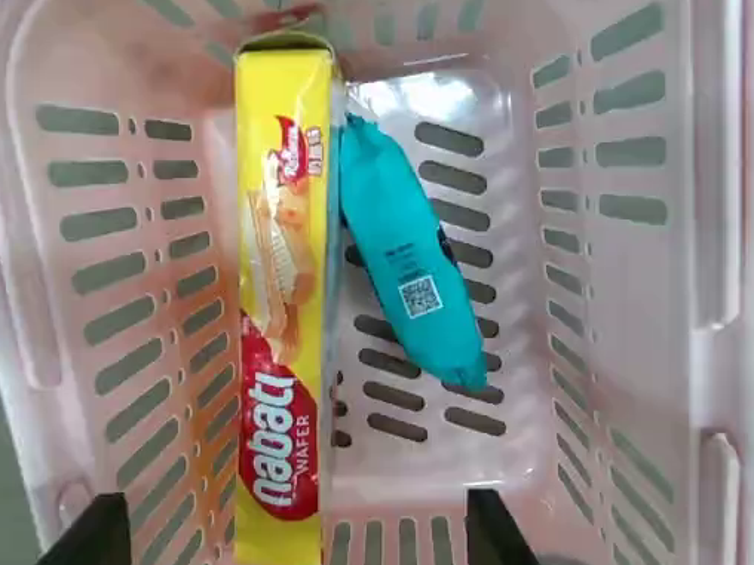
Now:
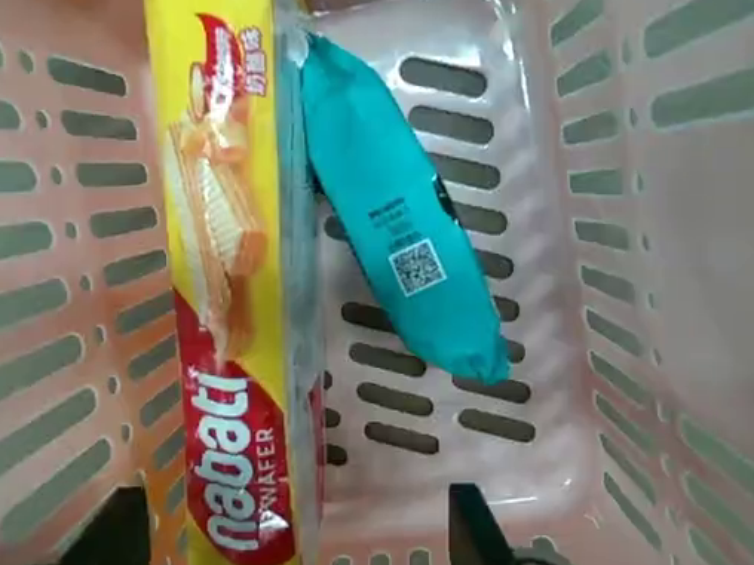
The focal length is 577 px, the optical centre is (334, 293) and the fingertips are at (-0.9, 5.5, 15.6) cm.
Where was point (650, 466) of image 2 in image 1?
[589, 459]
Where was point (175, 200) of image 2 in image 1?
[249, 245]
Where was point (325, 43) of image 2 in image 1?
[361, 121]
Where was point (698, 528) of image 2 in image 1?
[616, 505]
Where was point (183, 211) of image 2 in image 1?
[254, 254]
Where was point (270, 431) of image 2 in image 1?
[307, 418]
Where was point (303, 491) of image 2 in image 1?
[324, 465]
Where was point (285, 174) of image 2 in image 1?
[329, 229]
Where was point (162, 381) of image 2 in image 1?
[211, 373]
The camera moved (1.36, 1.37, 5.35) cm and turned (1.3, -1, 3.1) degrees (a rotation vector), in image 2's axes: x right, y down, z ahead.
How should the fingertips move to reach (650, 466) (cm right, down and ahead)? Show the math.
Match in image 1: (589, 459)
Lens distortion: small
Corrected for the turn = (589, 459) rotated by (-1.3, 1, -3.1) degrees = (612, 460)
Parallax in x = 612 - 650 = -38 px
Pixels from centre = 612 - 334 = 278 px
Depth = (focal length · move right - pixels from centre · move ahead) / parallax = (577 · 1.36 - 278 · 5.35) / (-38) = (784.72 - 1487.3) / (-38) = -702.58 / (-38) = 18.5 cm
Right of the camera ≈ 10.2 cm
Down from the camera ≈ 5.7 cm
From the fingertips = (right, down, depth) - fingertips = (10.2, 5.7, 18.5) - (-0.9, 5.5, 15.6) = (11.1, 0.2, 2.9) cm
Between the fingers? no
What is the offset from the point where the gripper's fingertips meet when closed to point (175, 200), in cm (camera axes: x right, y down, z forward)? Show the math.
Match in image 1: (249, 245)
Lens distortion: small
Corrected for the turn = (249, 245) rotated by (-1.3, 1, -3.1) degrees = (257, 263)
Parallax in x = 257 - 175 = 82 px
Pixels from centre = 257 - 334 = -77 px
Depth = (focal length · move right - pixels from centre · move ahead) / parallax = (577 · 1.36 - (-77) · 5.35) / 82 = (784.72 - (-411.95)) / 82 = 1196.67 / 82 = 14.6 cm
Right of the camera = (x - centre x) · depth / focal length = (175 - 334) · 14.6 / 577 = -4.0 cm
Down from the camera = (y - centre y) · depth / focal length = (200 - 293) · 14.6 / 577 = -2.4 cm
From the fingertips = (right, down, depth) - fingertips = (-4.0, -2.4, 14.6) - (-0.9, 5.5, 15.6) = (-3.1, -7.9, -1.0) cm
Between the fingers? no
